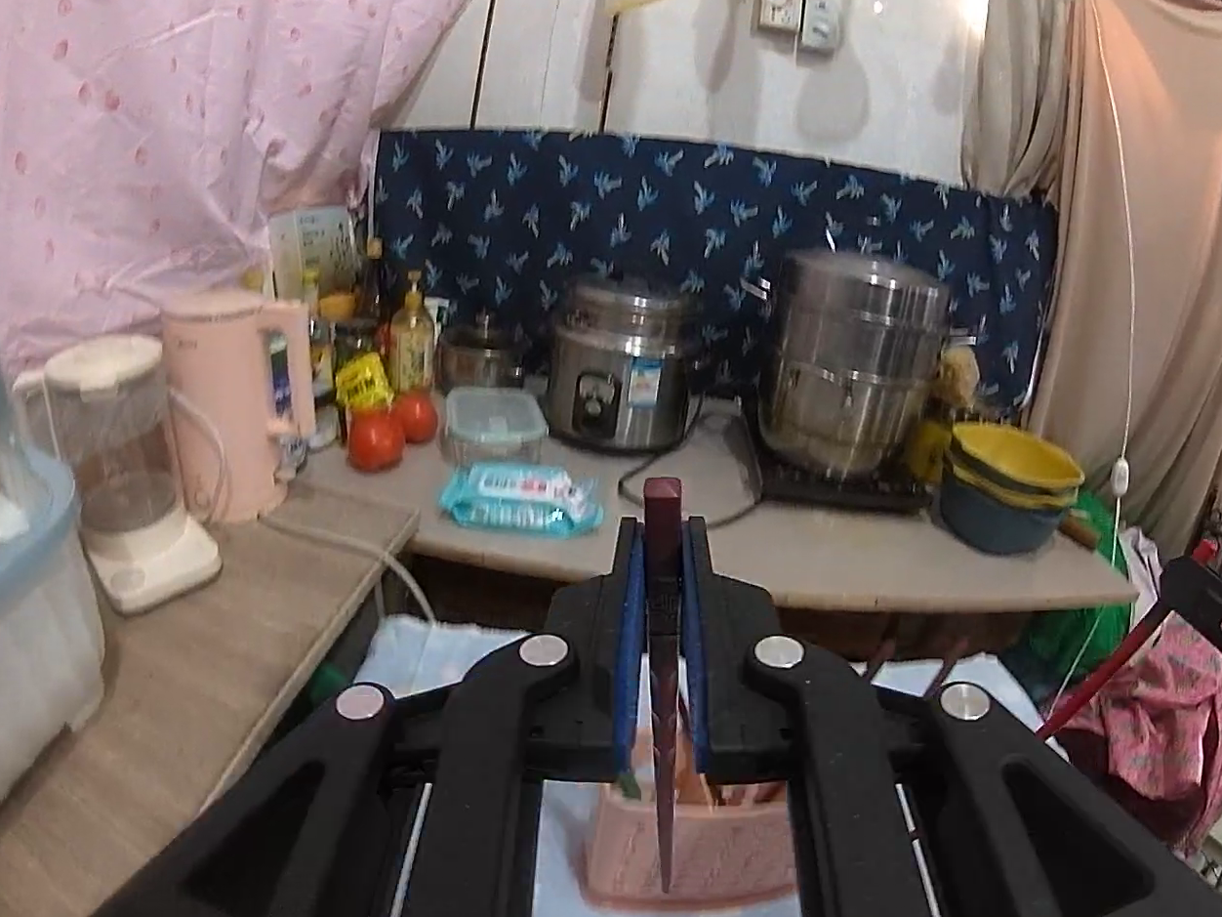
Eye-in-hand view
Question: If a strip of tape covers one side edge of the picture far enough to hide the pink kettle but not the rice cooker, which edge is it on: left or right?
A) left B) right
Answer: A

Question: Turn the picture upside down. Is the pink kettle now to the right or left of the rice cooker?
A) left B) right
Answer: B

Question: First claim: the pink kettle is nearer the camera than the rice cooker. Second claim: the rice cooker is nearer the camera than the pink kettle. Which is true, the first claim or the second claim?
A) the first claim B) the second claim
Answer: A

